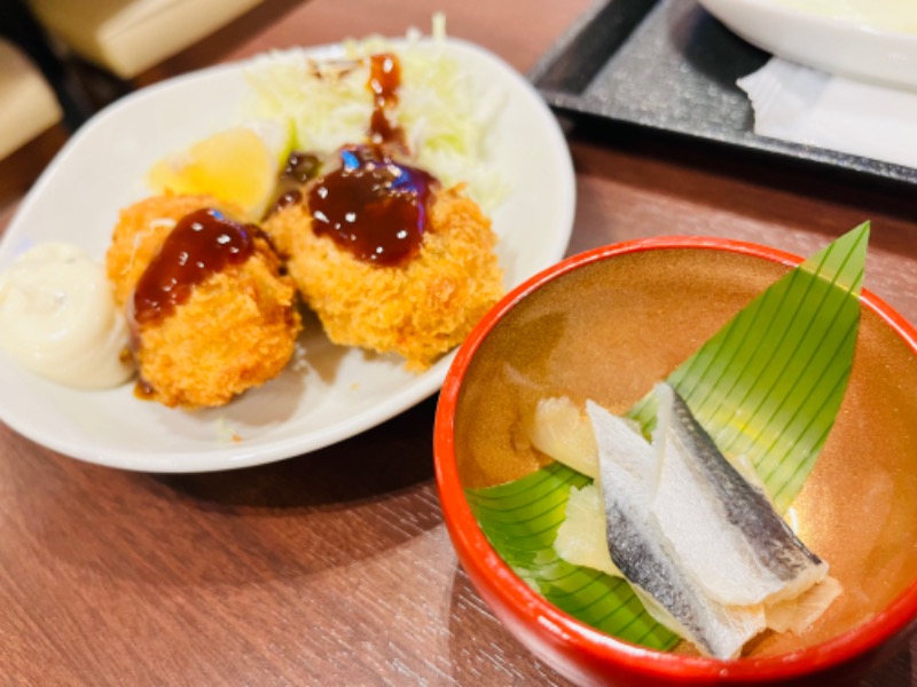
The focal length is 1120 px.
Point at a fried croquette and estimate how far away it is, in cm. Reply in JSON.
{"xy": [397, 292], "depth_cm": 30.5}
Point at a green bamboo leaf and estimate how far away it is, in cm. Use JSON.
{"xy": [737, 409], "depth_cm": 25.8}
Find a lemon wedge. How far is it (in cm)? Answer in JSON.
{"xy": [229, 166], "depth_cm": 35.6}
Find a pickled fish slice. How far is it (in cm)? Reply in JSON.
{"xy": [651, 549], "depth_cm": 23.4}
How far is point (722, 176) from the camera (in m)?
0.34
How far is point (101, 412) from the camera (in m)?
0.31
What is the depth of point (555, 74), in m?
0.37
